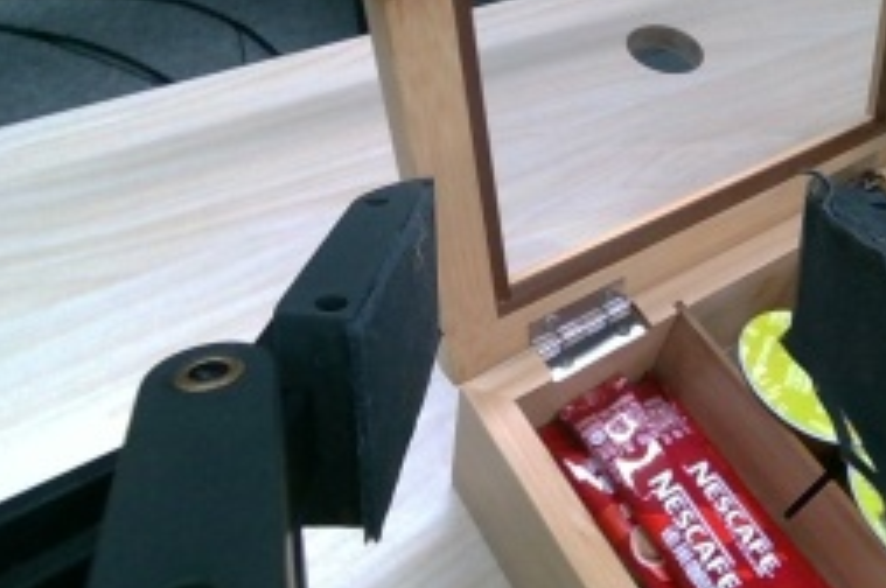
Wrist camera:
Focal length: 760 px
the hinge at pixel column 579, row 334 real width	1.8 cm
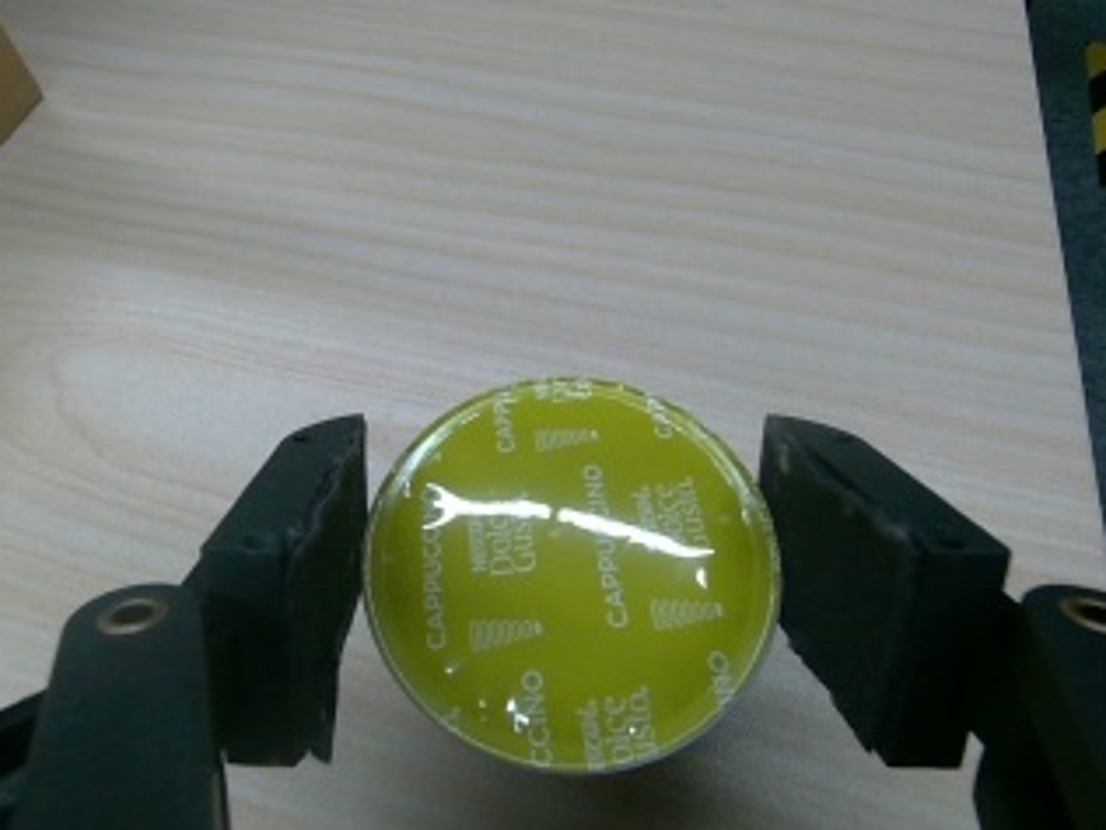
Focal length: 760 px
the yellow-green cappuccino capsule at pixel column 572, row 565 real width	4.4 cm
